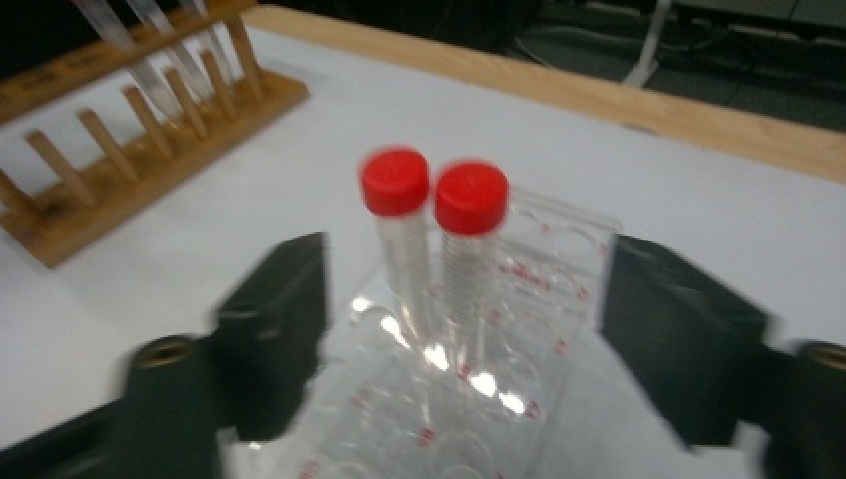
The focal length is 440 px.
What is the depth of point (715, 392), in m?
0.066
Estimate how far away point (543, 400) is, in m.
0.204
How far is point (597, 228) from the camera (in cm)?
27.2
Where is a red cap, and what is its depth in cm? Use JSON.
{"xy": [471, 192], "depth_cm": 11.6}
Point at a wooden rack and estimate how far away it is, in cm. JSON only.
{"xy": [56, 218], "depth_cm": 29.0}
